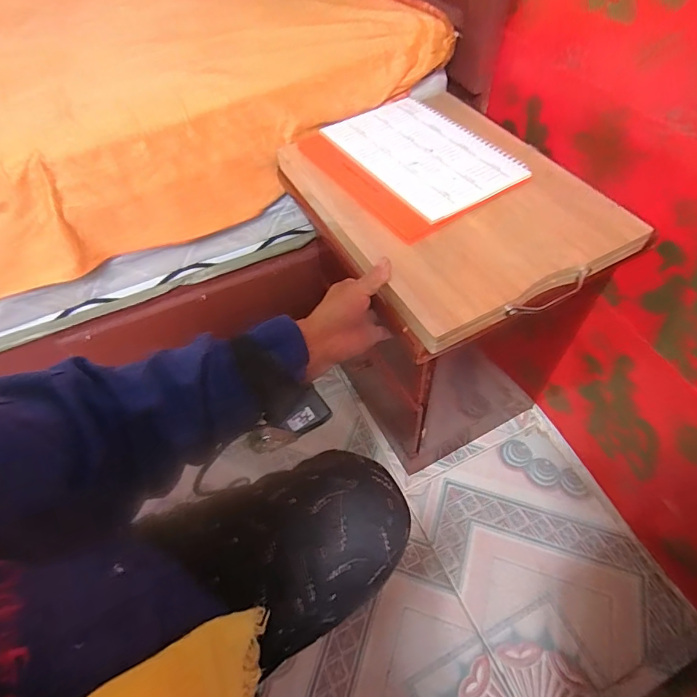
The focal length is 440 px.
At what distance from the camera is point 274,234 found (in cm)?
77.4

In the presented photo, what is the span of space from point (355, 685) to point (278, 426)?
558 millimetres

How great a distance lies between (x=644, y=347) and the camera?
623mm

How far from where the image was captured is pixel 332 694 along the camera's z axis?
2.274 ft

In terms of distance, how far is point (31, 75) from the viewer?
669 millimetres

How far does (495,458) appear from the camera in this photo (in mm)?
897

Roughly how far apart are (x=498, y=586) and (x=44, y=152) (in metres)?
0.950

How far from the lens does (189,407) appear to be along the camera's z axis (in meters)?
0.339

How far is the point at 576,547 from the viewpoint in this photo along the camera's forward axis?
0.787m

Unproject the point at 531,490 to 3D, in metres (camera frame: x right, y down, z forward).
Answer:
(0.355, 0.276, 0.852)

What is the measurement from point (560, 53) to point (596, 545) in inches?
31.00

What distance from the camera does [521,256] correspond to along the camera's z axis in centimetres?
48.5

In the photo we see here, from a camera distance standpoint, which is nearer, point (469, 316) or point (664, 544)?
point (469, 316)

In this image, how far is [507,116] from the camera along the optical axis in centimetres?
70.4

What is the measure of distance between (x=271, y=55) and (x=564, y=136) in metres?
0.456

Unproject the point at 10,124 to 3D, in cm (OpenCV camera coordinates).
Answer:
(-45.4, -30.1, 59.0)

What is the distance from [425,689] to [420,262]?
2.183ft

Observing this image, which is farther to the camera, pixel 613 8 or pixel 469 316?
pixel 613 8

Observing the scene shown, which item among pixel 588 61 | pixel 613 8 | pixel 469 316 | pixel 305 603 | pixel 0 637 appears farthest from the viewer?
pixel 588 61

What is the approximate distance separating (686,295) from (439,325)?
0.346 m

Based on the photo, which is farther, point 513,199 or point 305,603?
point 513,199

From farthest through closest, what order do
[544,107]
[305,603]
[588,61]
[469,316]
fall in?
[544,107], [588,61], [469,316], [305,603]

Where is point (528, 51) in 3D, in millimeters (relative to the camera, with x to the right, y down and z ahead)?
(254, -420, 621)
